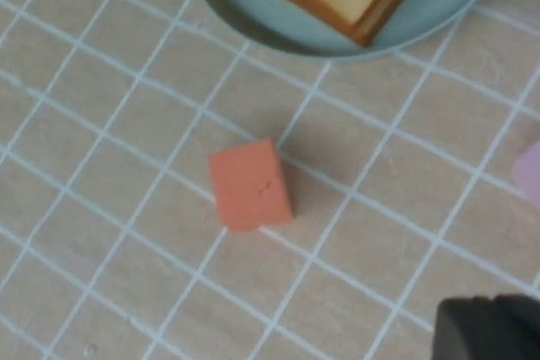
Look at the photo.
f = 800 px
The real width of the coral block seen at (250, 191) is roughly 0.036 m.
